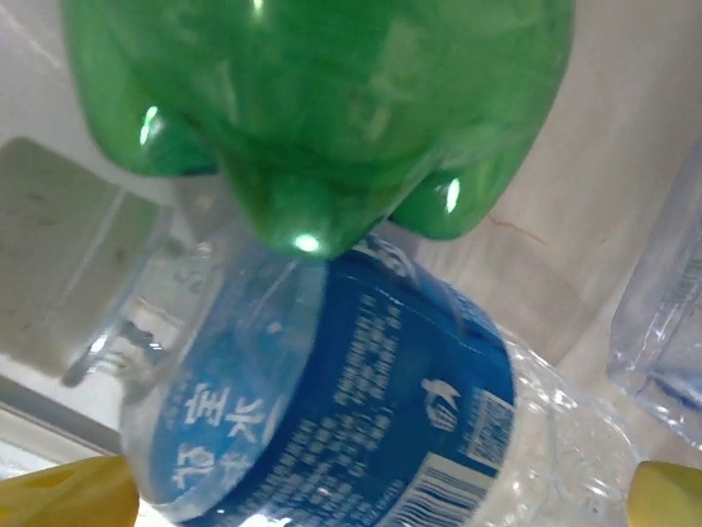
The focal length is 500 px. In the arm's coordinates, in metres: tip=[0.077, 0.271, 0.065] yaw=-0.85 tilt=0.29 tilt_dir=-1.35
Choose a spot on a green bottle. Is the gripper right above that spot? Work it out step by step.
Green bottle: at (345, 114)
Where the gripper would land: (385, 483)
Error right in the image ≈ -0.004 m
Error up in the image ≈ 0.066 m
Image right, in the arm's axes = (cos(yaw), sin(yaw)) = (cos(-0.85), sin(-0.85)) = (0.660, -0.751)
Image up, in the arm's axes = (-sin(yaw), cos(yaw)) = (0.751, 0.660)
Move = error right × image right + error up × image up = -0.004 × (0.660, -0.751) + 0.066 × (0.751, 0.660) = (0.047, 0.047) m
New position = tip + move = (0.077, 0.271) + (0.047, 0.047) = (0.124, 0.318) m
Distance to move = √(0.047² + 0.047²) = 0.066 m
Lined up (within 0.02 m)? 0.066 ≥ 0.02, so no
